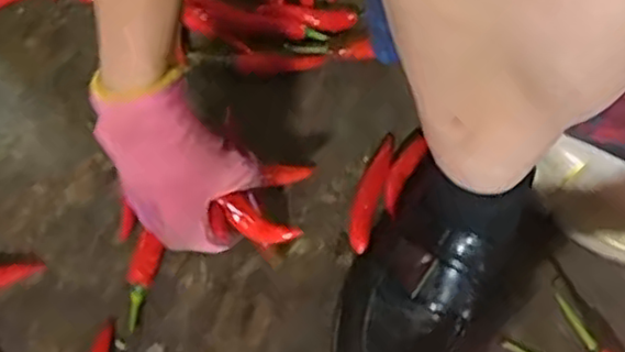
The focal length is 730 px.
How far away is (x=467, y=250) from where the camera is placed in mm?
500

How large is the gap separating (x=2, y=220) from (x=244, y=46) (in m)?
0.261

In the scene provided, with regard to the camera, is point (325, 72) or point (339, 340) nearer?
point (339, 340)

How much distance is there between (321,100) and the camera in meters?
0.668

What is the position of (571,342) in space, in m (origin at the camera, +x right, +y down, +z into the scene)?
(0.186, 0.119, 0.547)

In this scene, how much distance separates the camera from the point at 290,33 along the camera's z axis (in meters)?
0.690

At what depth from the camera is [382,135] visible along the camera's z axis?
0.663 meters

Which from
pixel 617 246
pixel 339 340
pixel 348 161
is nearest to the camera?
pixel 339 340

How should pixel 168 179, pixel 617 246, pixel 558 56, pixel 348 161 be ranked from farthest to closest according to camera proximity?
pixel 348 161 → pixel 617 246 → pixel 168 179 → pixel 558 56

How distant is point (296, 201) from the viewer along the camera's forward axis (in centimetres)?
60.7

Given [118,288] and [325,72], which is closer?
[118,288]

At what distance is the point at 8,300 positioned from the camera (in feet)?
1.772

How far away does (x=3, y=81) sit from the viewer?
660 mm

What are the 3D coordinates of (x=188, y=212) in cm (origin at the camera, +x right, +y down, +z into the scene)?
(-7.8, 2.3, 45.2)

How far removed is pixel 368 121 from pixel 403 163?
0.068m

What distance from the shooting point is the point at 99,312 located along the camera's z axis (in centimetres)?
54.6

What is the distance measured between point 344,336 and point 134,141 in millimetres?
208

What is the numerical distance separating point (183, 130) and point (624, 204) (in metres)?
0.308

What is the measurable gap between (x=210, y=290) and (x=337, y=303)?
0.097 meters

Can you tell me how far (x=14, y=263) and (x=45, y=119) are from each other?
0.476 ft

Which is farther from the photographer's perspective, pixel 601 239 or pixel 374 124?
pixel 374 124

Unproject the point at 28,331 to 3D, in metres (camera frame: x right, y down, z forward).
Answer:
(-0.210, 0.114, 0.531)

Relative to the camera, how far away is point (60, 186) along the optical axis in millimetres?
599
